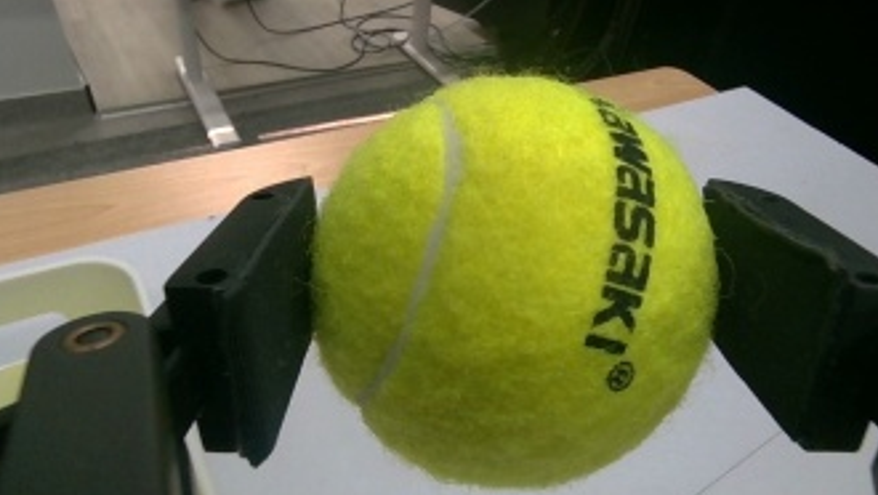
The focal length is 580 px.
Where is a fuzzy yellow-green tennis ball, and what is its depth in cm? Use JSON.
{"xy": [514, 275], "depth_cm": 6.5}
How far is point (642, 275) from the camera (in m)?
0.067
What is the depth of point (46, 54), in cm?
144.2
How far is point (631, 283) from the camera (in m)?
0.067
